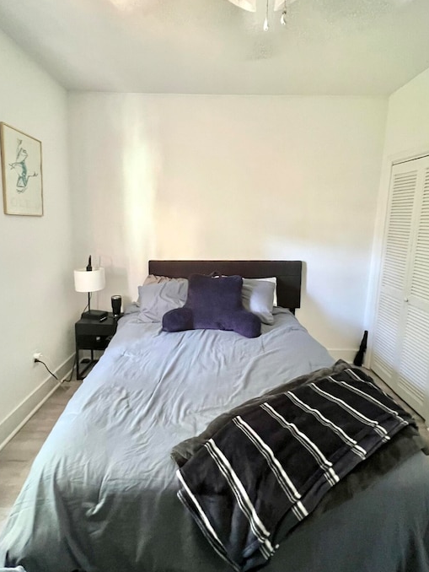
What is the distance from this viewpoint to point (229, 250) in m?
2.83

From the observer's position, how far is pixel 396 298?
256 cm

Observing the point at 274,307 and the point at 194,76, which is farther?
the point at 274,307

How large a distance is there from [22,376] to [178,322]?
117 centimetres

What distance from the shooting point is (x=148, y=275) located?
2797 millimetres

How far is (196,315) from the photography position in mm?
2244

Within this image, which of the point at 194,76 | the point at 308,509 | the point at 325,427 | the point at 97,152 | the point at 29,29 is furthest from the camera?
the point at 97,152

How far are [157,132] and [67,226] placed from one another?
124cm

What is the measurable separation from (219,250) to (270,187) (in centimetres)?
80

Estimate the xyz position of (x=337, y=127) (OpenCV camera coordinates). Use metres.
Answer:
(1.17, -1.52, 2.59)

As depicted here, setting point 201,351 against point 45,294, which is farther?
point 45,294

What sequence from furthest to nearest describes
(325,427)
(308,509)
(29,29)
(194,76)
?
(194,76) > (29,29) > (325,427) > (308,509)

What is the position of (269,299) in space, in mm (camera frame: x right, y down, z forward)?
(457, 90, 2442)

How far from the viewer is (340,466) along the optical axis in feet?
3.29

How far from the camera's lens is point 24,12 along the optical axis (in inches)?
54.8

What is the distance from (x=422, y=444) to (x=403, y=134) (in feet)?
7.95

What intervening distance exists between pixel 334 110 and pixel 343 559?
3.05 metres

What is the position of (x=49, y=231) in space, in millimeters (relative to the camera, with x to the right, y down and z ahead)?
(-1403, -474, 2308)

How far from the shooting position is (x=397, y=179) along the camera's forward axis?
2.50 metres

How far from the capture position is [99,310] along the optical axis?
277 centimetres

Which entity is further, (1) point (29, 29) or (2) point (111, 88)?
(2) point (111, 88)

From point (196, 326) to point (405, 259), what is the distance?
1.83 metres

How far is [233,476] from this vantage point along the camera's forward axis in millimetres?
991
